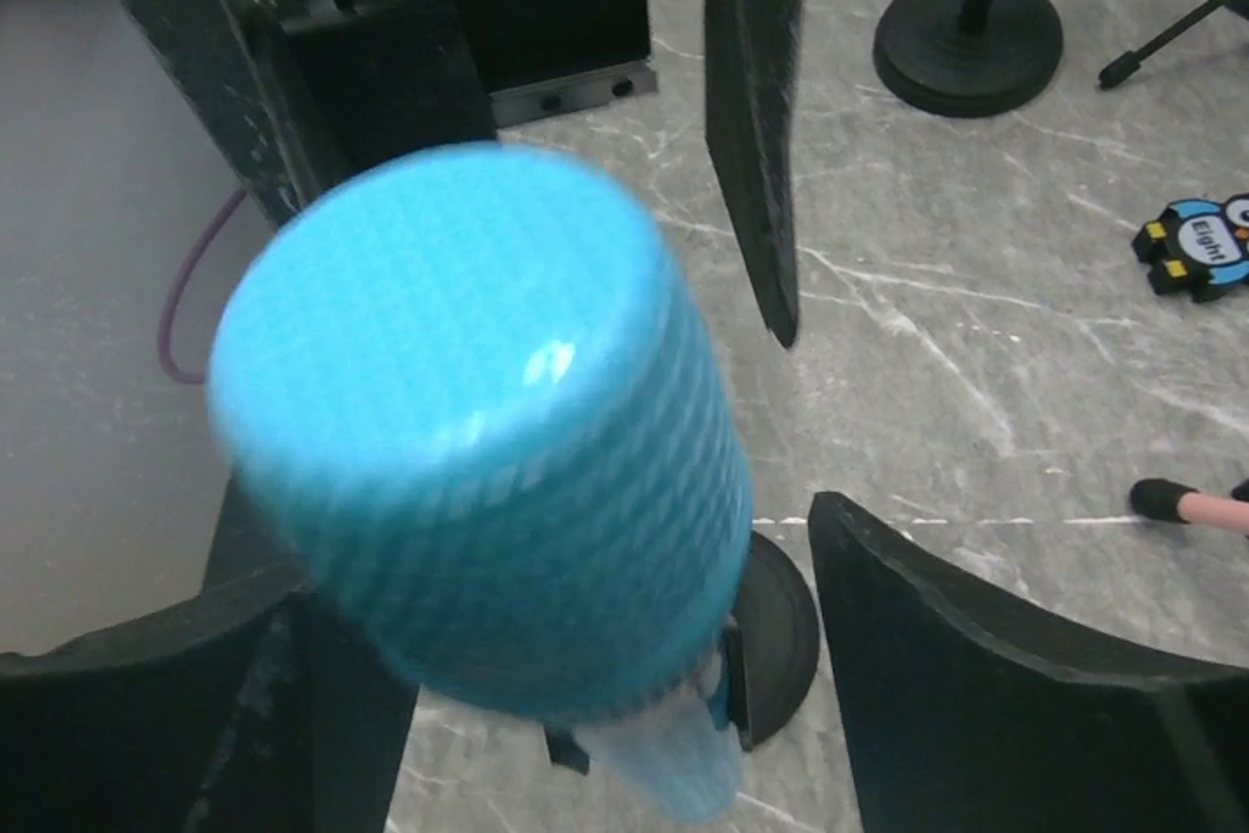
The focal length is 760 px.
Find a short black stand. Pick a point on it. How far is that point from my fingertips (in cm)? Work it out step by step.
Where the fingertips would meet: pixel (626, 508), depth ≈ 14.9 cm
Short black stand: pixel (968, 53), depth ≈ 46.9 cm
Ahead = object depth - fingertip depth = 46.9 - 14.9 = 32.0 cm
Right of the fingertips ≈ 20.0 cm
Down from the fingertips ≈ -24.3 cm
Total distance = sqrt(ahead^2 + right^2 + down^2) = sqrt(32.0^2 + 20.0^2 + (-24.3)^2) = 44.9 cm
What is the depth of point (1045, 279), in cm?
42.0
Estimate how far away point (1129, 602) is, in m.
0.348
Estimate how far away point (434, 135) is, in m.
0.192
